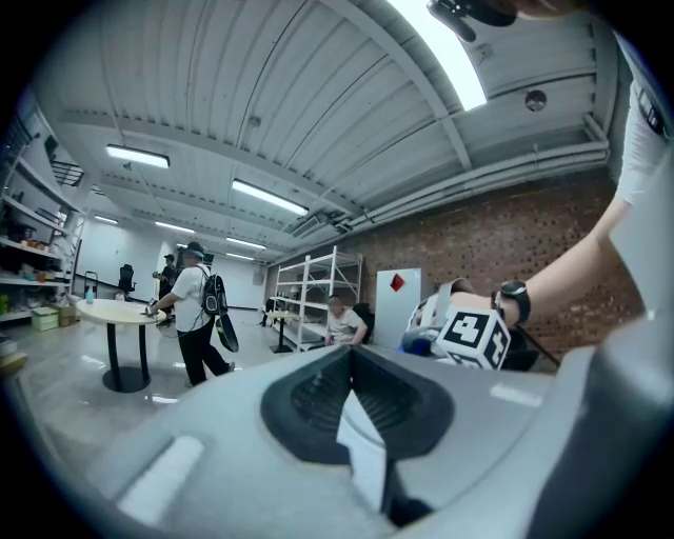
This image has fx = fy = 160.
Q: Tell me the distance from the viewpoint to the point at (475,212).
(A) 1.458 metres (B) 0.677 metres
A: A
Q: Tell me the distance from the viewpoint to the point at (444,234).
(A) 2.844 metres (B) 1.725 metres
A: B
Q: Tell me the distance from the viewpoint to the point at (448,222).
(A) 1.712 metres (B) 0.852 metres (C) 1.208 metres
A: A
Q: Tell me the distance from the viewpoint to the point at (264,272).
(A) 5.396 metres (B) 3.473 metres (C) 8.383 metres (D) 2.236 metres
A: A
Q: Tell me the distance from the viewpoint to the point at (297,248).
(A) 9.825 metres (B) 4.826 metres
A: B
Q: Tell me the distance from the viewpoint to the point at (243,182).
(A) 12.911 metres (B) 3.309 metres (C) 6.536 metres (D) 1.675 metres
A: D
